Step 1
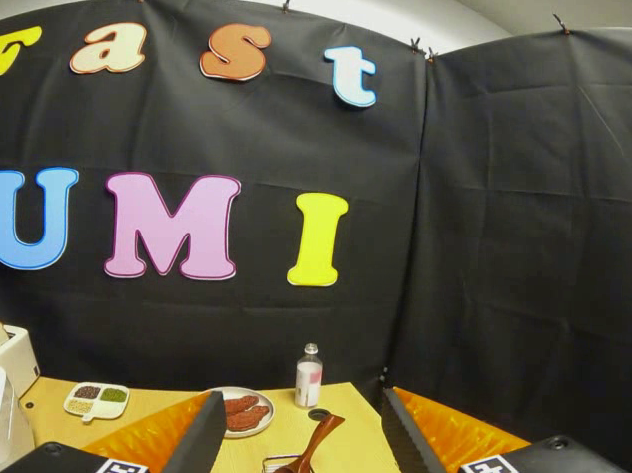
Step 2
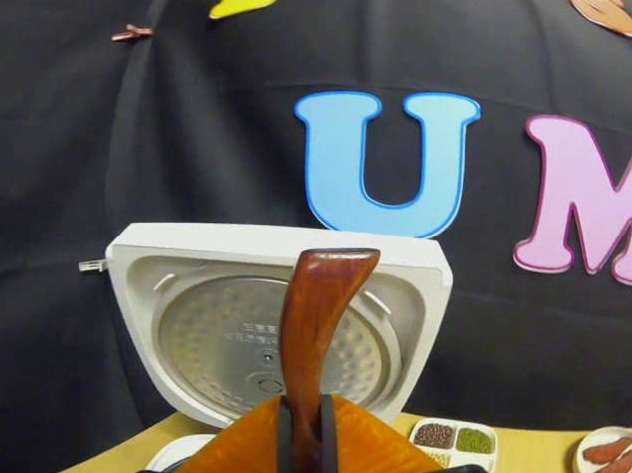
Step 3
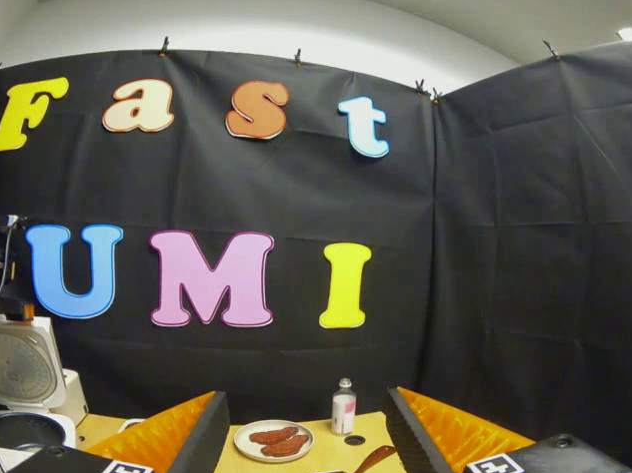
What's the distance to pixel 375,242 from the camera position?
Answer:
106.1 centimetres, roughly.
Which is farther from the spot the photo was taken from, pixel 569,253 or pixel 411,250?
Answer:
Pixel 411,250 is more distant.
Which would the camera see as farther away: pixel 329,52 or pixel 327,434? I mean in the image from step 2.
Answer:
It would be pixel 329,52.
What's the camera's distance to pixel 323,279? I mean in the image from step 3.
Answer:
98.5 centimetres from the camera.
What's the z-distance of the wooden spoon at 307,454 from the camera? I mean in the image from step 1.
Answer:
37.2 centimetres from the camera.
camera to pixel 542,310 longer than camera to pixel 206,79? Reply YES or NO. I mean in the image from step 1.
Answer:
NO
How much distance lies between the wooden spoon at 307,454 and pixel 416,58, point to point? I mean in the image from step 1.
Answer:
It's about 146.4 centimetres.
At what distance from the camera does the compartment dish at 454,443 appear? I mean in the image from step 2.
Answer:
38.5 centimetres.
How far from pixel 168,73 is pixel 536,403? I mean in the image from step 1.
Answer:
146.9 centimetres
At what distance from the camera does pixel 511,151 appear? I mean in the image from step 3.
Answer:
It's roughly 90.4 centimetres from the lens.
